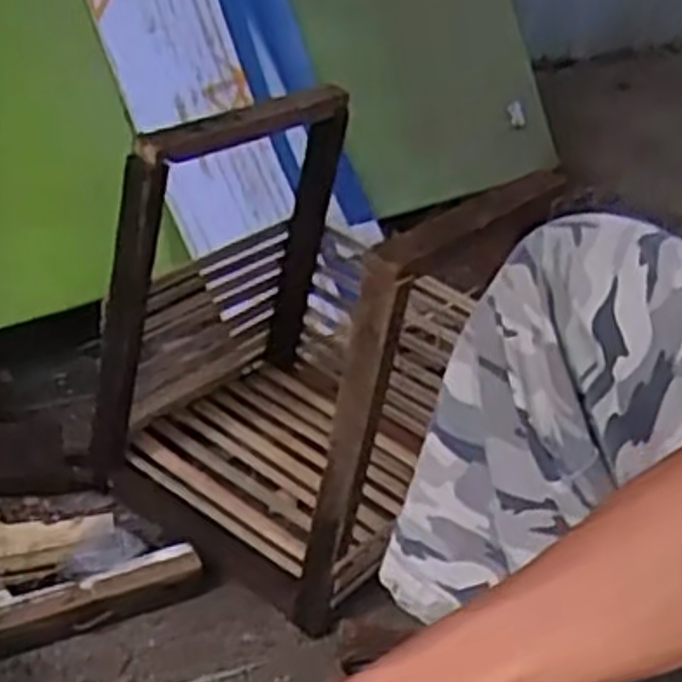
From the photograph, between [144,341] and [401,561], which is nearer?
[401,561]

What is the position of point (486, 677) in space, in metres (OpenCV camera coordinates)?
(0.068, 0.156, 0.478)

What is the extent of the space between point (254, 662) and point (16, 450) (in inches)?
12.49

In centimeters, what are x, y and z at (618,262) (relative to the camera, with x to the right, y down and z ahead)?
(14.4, -3.9, 56.3)

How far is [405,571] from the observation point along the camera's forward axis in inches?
26.38

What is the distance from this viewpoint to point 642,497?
18.46 inches

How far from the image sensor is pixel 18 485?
1021 millimetres

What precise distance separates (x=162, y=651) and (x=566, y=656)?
51.3cm

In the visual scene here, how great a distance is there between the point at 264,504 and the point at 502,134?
0.953m

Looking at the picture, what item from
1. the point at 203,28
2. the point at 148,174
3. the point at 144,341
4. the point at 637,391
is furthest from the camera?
the point at 203,28

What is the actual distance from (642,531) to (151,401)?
29.19 inches

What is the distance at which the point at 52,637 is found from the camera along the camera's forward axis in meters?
0.875

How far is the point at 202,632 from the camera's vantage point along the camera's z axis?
0.929 metres

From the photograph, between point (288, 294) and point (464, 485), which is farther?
point (288, 294)

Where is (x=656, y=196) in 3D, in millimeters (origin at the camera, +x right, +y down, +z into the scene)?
(623, -279, 2152)

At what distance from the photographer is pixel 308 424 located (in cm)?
118.0

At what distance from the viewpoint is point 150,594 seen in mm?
920

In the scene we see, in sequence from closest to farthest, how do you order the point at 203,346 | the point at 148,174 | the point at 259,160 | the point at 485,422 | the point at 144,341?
the point at 485,422, the point at 148,174, the point at 144,341, the point at 203,346, the point at 259,160

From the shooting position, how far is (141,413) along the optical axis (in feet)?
3.663

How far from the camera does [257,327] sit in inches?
47.30

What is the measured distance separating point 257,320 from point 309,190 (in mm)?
158

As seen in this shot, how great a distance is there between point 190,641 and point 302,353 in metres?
0.435

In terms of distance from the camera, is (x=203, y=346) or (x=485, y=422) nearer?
(x=485, y=422)
